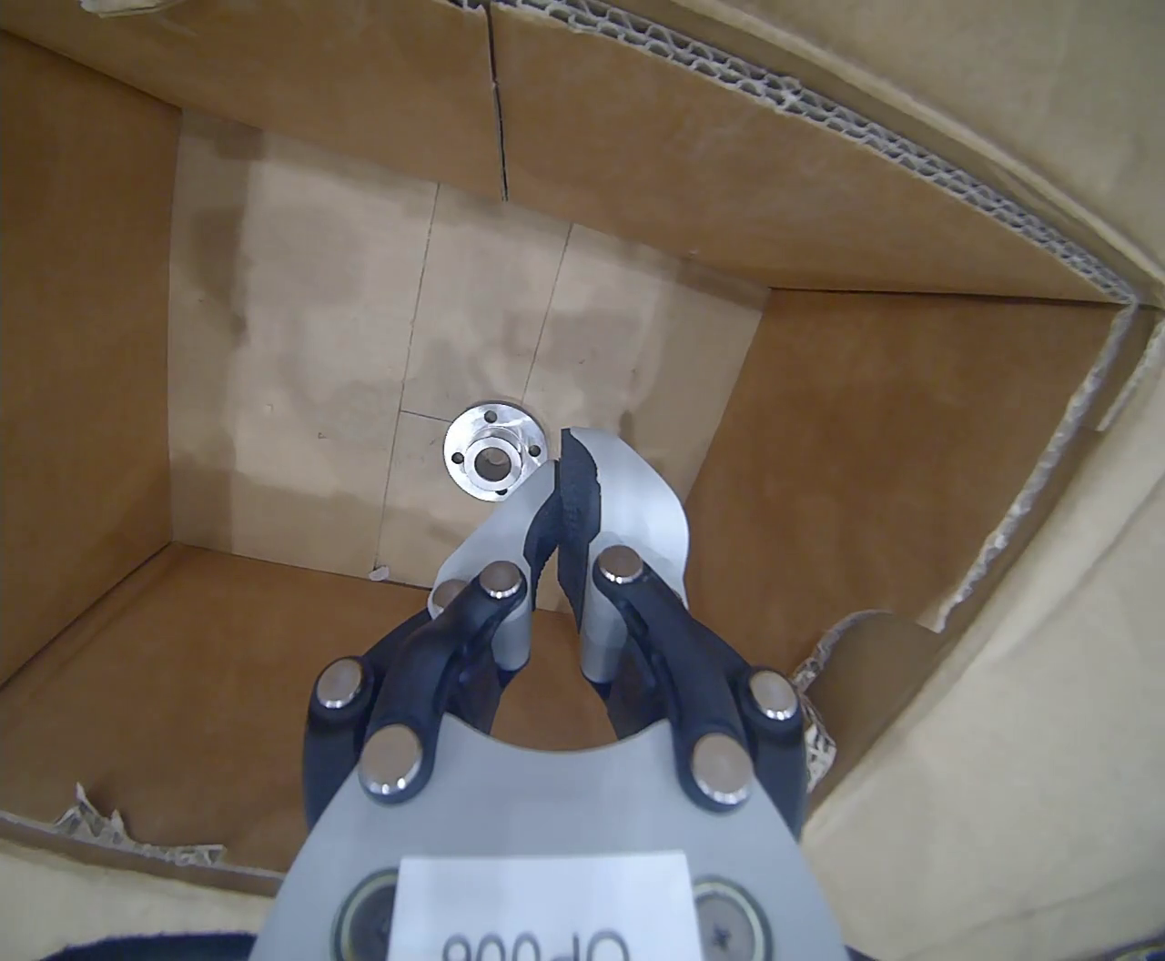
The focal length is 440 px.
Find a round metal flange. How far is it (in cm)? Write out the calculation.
Pixel: (495, 445)
Edges: (455, 481), (528, 414)
Span in the image = √((528 − 455)² + (481 − 414)²) = 99 px
Actual span ≈ 5.4 cm
Depth = focal length × actual span ÷ span in the image = 440 × 5.4 ÷ 99 = 24.0 cm
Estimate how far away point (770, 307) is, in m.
0.220
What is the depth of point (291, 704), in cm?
18.4
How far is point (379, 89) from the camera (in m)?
0.098
